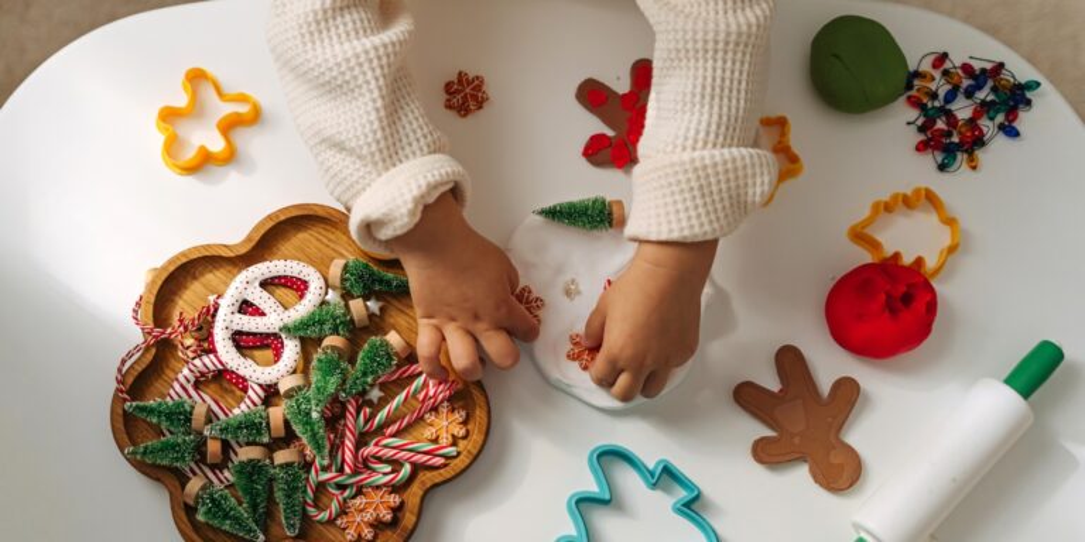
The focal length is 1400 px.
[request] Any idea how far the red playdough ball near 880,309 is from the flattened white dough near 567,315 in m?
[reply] about 0.181 m
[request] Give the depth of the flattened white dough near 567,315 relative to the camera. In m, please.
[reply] about 0.820 m
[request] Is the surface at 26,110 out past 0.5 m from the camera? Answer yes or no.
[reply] yes
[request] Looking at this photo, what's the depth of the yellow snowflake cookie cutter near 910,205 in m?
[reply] about 0.851 m
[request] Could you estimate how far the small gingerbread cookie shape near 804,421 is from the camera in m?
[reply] about 0.814 m
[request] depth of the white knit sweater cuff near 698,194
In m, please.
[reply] about 0.756 m
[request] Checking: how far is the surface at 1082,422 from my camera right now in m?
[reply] about 0.823 m
